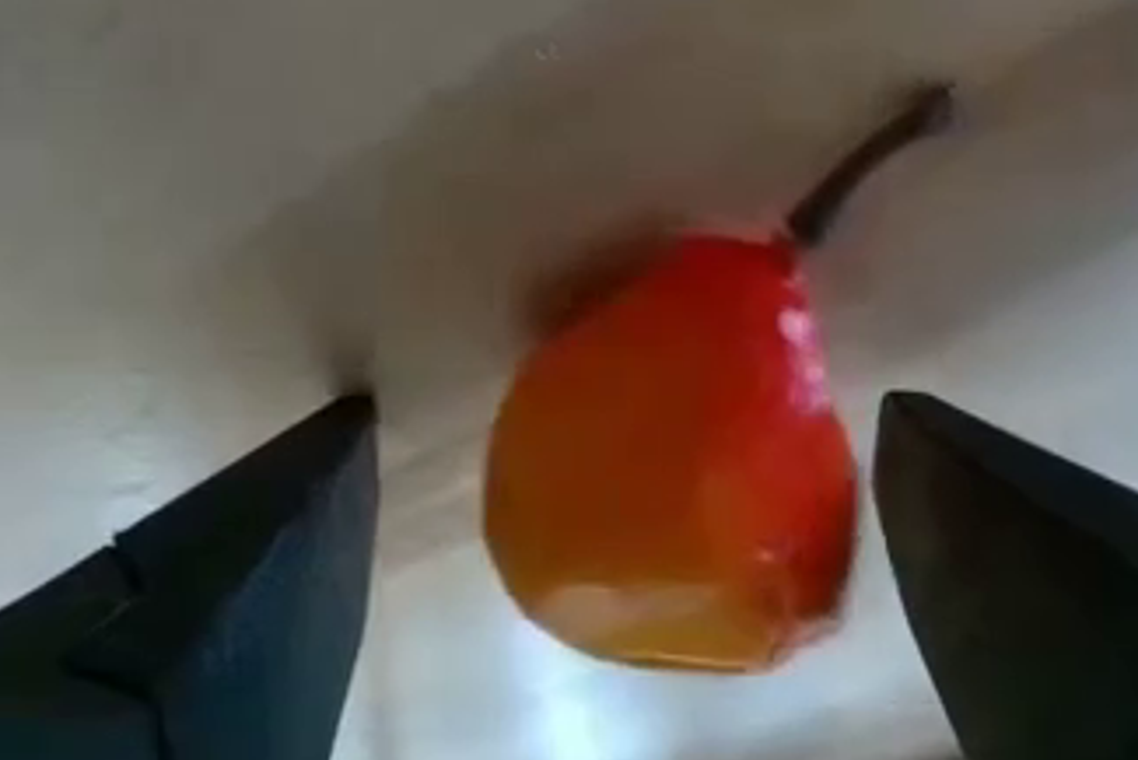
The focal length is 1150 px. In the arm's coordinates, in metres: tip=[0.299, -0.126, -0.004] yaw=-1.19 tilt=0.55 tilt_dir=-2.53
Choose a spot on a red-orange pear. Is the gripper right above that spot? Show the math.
Red-orange pear: at (677, 453)
Going straight down, the gripper lands at: (652, 460)
Error right in the image: about -0.002 m
Error up in the image: about 0.019 m
Image right, in the arm's axes = (cos(yaw), sin(yaw)) = (cos(-1.19), sin(-1.19)) = (0.372, -0.928)
Image up, in the arm's axes = (-sin(yaw), cos(yaw)) = (0.928, 0.372)
Move = error right * image right + error up * image up = -0.002 * (0.372, -0.928) + 0.019 * (0.928, 0.372) = (0.017, 0.009) m
New position = tip + move = (0.299, -0.126) + (0.017, 0.009) = (0.316, -0.117) m
Distance to move = sqrt(0.017^2 + 0.009^2) = 0.019 m
Lined up (within 0.02 m)? 0.019 < 0.02, so yes
